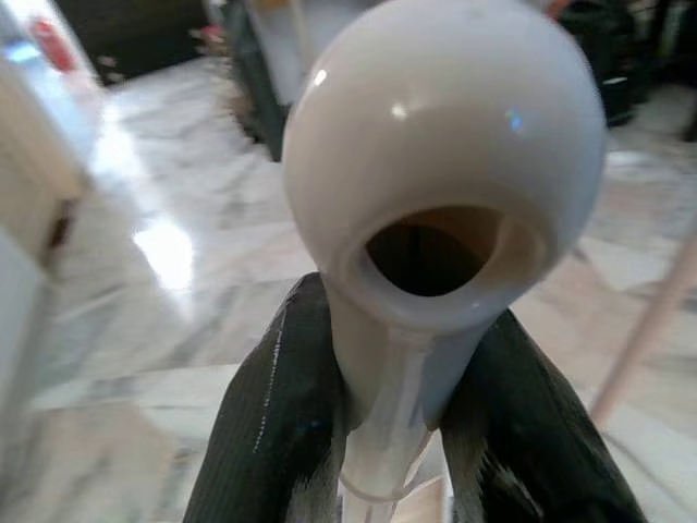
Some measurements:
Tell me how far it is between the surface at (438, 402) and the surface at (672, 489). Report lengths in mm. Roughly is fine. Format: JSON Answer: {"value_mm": 1020}
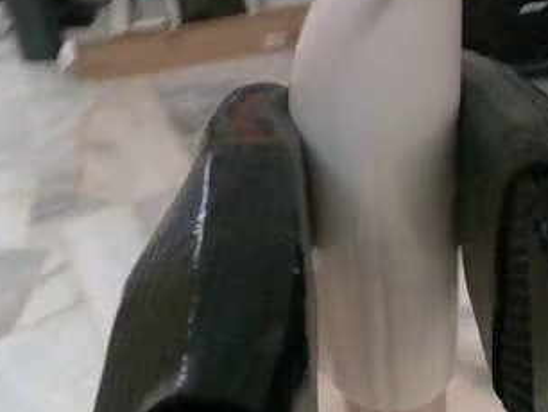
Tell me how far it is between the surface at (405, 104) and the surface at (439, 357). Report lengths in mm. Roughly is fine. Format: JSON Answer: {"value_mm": 47}
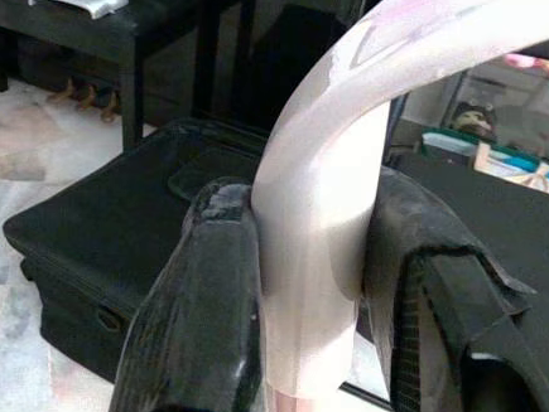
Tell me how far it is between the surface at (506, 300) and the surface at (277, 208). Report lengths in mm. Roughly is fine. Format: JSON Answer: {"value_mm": 34}
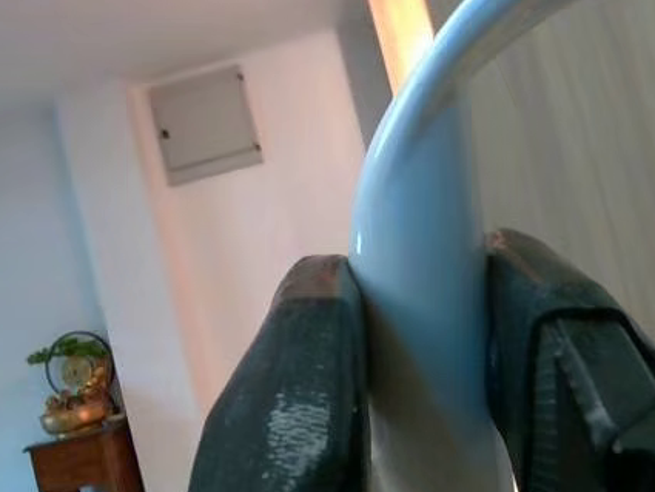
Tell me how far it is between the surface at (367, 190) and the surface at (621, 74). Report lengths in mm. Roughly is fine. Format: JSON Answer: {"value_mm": 678}
